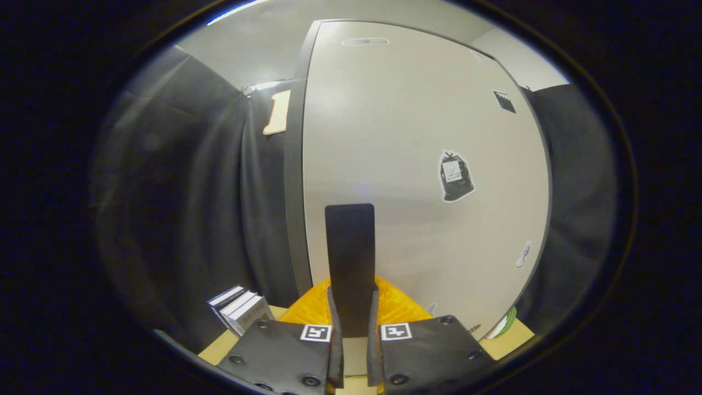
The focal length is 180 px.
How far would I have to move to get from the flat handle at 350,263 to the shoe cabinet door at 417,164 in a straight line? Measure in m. 0.113 m
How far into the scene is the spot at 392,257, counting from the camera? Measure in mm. 159 mm
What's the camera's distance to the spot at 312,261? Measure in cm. 15.1 cm
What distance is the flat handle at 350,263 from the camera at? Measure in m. 0.110 m
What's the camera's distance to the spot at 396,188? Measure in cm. 15.5 cm
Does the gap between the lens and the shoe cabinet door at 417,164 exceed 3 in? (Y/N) Y
